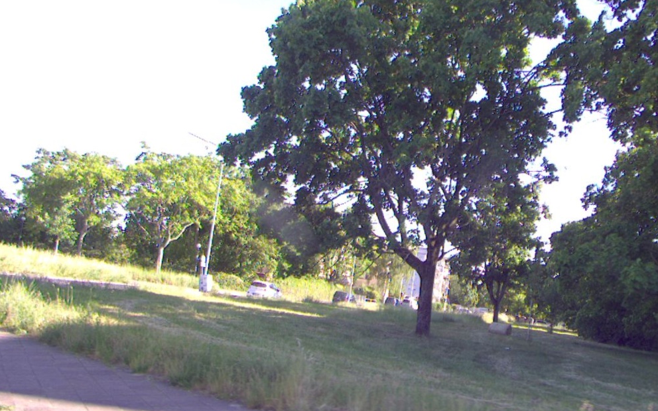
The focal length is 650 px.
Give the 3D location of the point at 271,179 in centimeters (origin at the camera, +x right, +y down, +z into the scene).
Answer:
(-199, -83, 2469)

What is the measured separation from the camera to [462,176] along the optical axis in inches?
912

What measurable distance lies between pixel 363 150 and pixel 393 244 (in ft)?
18.7

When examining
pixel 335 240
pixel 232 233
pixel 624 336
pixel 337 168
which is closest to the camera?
pixel 335 240

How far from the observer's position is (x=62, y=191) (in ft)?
197

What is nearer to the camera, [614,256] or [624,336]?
[614,256]

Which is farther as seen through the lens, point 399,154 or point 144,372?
point 399,154

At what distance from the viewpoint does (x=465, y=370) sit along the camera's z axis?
1493 centimetres

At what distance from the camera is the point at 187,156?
62.1 metres

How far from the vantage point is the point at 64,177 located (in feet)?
198

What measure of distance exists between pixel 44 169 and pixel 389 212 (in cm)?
4439

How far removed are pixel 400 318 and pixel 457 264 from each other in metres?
13.5

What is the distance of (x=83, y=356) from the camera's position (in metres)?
9.89

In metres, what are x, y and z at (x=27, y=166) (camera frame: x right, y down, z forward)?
(-29.16, -3.30, 70.55)

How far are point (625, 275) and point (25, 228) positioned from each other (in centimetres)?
6065

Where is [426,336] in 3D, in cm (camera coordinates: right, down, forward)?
(364, 470, 2397)

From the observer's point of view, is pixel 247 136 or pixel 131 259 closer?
pixel 247 136

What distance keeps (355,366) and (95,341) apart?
13.8 feet

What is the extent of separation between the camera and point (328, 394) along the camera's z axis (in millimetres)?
7695

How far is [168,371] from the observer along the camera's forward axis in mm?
8771

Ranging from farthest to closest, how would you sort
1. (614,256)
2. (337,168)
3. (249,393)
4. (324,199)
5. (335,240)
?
(337,168)
(324,199)
(335,240)
(614,256)
(249,393)

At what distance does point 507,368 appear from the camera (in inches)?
661

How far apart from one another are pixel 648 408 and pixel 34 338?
11.3 meters
